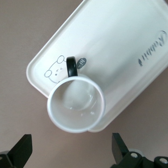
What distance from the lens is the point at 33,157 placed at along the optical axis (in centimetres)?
33.2

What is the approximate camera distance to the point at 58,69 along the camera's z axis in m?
0.296

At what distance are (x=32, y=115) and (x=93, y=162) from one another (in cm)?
19.5

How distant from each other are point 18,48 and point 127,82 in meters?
0.251

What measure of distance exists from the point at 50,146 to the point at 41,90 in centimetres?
14.3

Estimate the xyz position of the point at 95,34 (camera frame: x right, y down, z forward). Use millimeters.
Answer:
(25, -105, 288)

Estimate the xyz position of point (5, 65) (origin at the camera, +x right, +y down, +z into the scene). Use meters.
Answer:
(-0.170, -0.040, 0.288)

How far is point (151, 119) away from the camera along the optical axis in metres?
0.335

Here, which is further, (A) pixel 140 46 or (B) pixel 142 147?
(B) pixel 142 147

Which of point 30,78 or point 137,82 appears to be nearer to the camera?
point 30,78

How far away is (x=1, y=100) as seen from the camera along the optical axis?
30.1cm

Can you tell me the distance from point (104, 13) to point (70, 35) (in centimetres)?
8.3

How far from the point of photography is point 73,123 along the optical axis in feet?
0.825

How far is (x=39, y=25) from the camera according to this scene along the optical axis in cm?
27.9

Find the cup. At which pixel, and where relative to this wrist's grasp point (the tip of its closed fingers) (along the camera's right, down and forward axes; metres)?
(76, 105), offset (-0.005, -0.014, 0.149)

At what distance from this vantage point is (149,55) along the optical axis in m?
0.304

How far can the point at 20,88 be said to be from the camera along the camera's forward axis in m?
0.299
